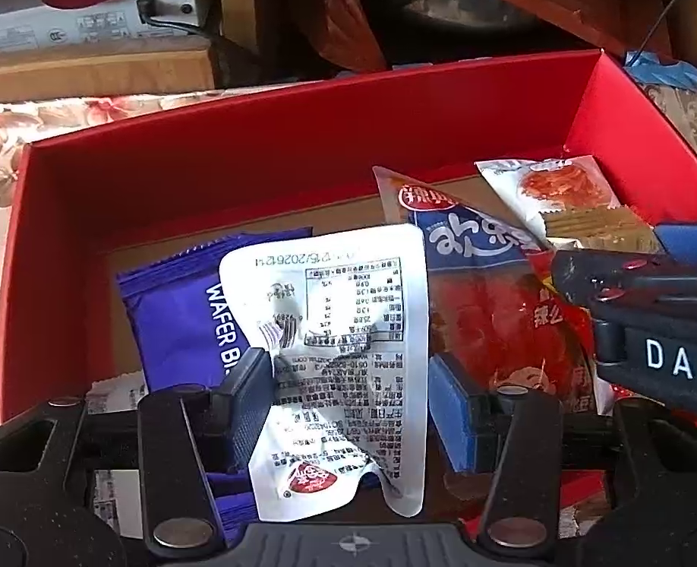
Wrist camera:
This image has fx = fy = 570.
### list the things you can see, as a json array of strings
["red box", "purple wafer packet", "white printed packet", "red and blue snack packet", "small white packet with an orange-red picture", "black gripper with blue pads", "floral cloth"]

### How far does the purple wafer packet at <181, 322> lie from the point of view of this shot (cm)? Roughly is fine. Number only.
19

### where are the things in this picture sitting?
in a red box with a brown bottom

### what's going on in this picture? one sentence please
a black gripper with blue pads has its jaws on either side of a white printed packet, over a red box of assorted snack packets.

